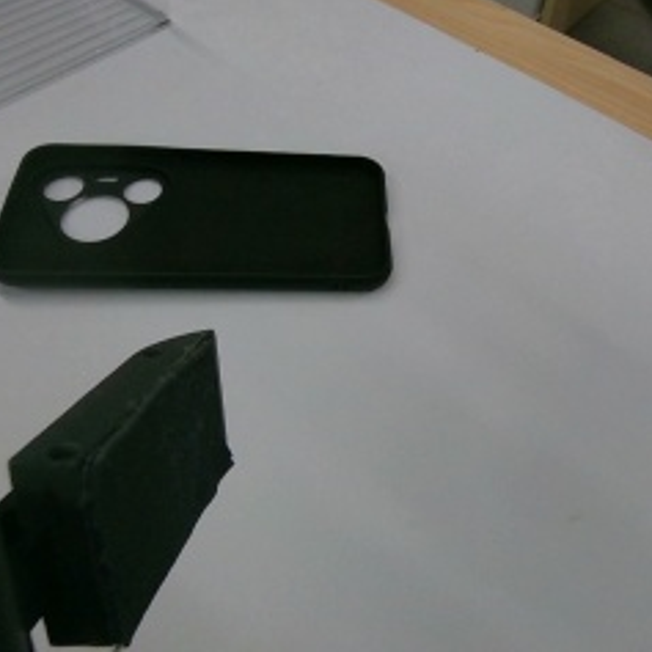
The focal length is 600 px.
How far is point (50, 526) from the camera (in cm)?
6.2
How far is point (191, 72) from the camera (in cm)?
33.6
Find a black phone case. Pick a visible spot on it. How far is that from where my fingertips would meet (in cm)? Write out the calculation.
Where the fingertips would meet: at (461, 356), depth ≈ 11.2 cm
Black phone case: at (262, 218), depth ≈ 27.8 cm
Forward = object depth − fingertip depth = 27.8 − 11.2 = 16.6 cm
Right of the fingertips ≈ -7.9 cm
Down from the fingertips ≈ -5.4 cm
Straight-line distance = √(forward² + right² + down²) = √(16.6² + (-7.9)² + (-5.4)²) = 19.2 cm
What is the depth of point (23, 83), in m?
0.313
